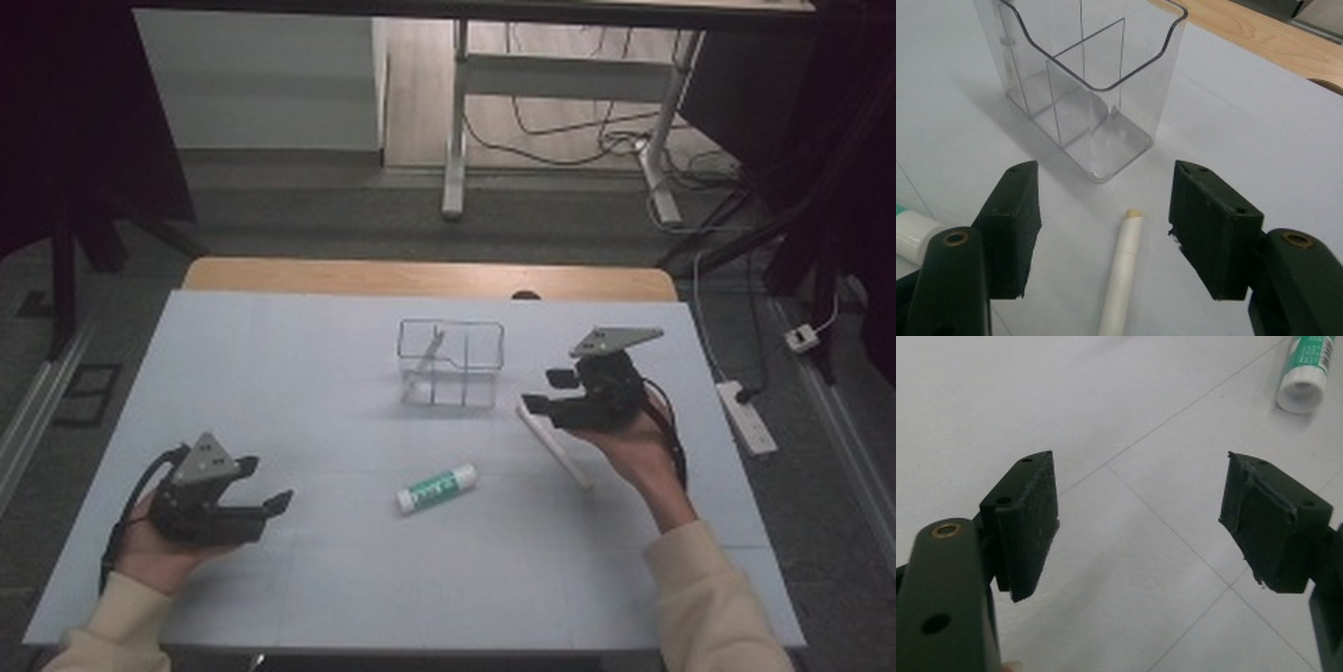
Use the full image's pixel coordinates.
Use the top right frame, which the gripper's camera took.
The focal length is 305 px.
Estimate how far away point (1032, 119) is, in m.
0.246
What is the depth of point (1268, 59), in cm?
30.0
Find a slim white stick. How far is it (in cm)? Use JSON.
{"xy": [1121, 276], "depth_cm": 17.0}
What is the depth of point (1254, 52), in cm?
30.6
